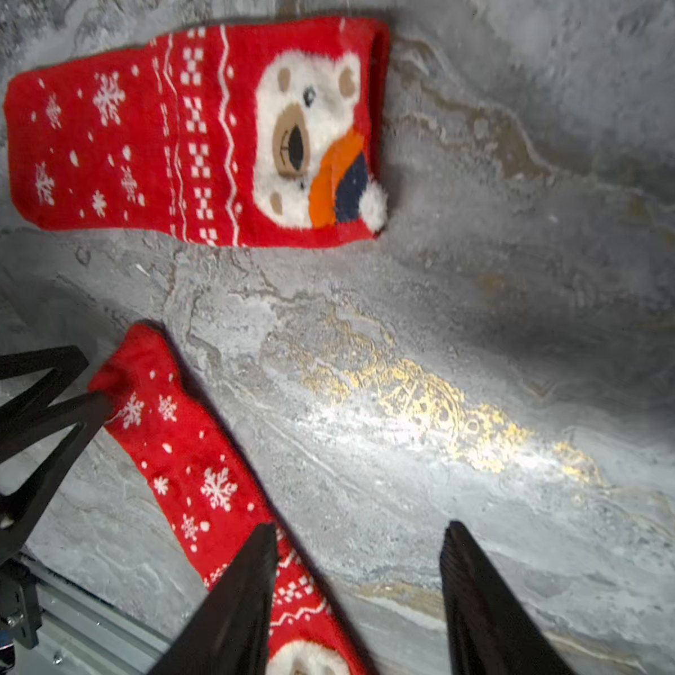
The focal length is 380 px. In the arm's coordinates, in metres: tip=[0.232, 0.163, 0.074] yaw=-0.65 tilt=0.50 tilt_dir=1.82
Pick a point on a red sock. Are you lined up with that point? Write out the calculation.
Red sock: pixel (207, 490)
Spot straight below the gripper: (432, 438)
Offset right in the image ≈ -0.120 m
Offset up in the image ≈ -0.047 m
Image right, in the arm's axes = (cos(yaw), sin(yaw)) = (cos(-0.65), sin(-0.65)) = (0.796, -0.605)
Image up, in the arm's axes = (-sin(yaw), cos(yaw)) = (0.605, 0.796)
Move = offset right × image right + offset up × image up = -0.120 × (0.796, -0.605) + (-0.047) × (0.605, 0.796) = (-0.124, 0.035) m
New position = tip + move = (0.232, 0.163) + (-0.124, 0.035) = (0.108, 0.198) m
Distance to move = √((-0.124)² + 0.035²) = 0.129 m
Lined up (within 0.02 m)? 0.129 ≥ 0.02, so no
